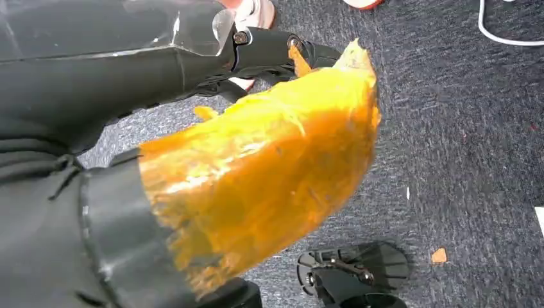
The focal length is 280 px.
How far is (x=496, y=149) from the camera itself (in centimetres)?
48.7

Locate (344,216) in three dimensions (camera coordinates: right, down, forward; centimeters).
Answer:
(14.8, 13.4, 60.3)

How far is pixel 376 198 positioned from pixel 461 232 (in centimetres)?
15.8

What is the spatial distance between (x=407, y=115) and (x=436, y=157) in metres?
0.102

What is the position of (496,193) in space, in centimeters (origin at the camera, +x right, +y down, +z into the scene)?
(38.8, 6.7, 48.0)

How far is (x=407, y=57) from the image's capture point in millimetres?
580

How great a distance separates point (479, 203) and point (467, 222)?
0.041 m

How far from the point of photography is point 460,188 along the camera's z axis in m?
0.506

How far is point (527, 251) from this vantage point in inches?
17.80

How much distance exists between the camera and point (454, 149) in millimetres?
518

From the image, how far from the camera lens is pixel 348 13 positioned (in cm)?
65.4

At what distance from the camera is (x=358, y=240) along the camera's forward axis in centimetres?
58.3

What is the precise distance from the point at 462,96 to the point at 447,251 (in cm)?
29.5

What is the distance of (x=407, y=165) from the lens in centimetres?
55.5

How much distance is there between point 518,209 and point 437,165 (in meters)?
0.140

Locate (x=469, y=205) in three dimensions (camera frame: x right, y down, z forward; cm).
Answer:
(35.2, 9.2, 49.6)

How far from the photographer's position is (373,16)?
62.5 centimetres

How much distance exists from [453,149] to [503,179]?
0.092 m
